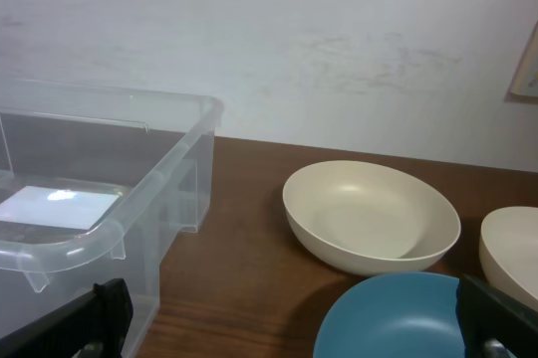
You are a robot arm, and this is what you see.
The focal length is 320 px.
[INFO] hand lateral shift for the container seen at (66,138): 28.6 centimetres to the left
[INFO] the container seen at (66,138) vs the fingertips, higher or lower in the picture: higher
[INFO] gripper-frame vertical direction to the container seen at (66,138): down
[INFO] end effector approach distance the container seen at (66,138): 32.4 centimetres
